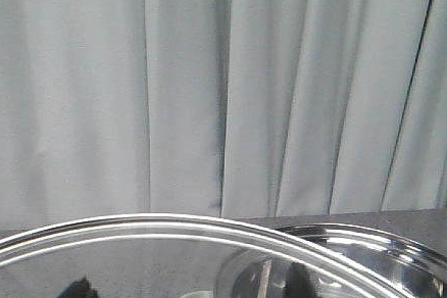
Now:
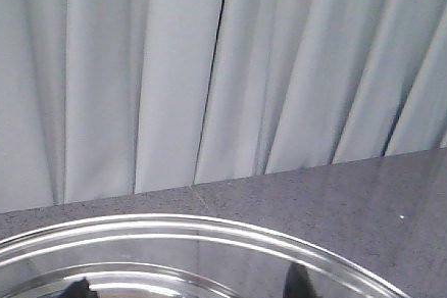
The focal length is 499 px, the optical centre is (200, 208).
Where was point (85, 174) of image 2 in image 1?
[293, 194]
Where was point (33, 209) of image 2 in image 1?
[253, 218]
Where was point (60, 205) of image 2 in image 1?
[272, 217]
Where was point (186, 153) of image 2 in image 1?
[375, 184]
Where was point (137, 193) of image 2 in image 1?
[331, 214]
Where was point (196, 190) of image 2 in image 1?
[383, 215]
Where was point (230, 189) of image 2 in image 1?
[412, 217]
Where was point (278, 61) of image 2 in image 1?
out of view
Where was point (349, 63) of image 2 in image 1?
out of view
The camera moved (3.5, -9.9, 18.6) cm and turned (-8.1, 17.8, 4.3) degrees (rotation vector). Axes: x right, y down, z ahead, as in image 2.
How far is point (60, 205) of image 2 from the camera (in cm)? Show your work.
Same point in image 1: (272, 217)
Lens distortion: small
With the camera's turn undone = (272, 217) rotated by (8.1, -17.8, -4.3) degrees = (113, 146)
Disparity in y = 146 − 205 = -59 px
Pixels from centre = 146 − 208 = -62 px
Depth = (focal length × move down − pixels from centre × move ahead) / disparity = (499 × (-9.9) − (-62) × 18.6) / (-59) = (-4940.1 − (-1153.2)) / (-59) = -3786.9 / (-59) = 64.2 cm
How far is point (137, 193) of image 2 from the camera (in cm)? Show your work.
Same point in image 1: (331, 214)
Lens distortion: small
With the camera's turn undone = (331, 214) rotated by (8.1, -17.8, -4.3) degrees = (171, 140)
Disparity in y = 140 − 193 = -53 px
Pixels from centre = 140 − 208 = -68 px
Depth = (focal length × move down − pixels from centre × move ahead) / disparity = (499 × (-9.9) − (-68) × 18.6) / (-53) = (-4940.1 − (-1264.8)) / (-53) = -3675.3 / (-53) = 69.3 cm
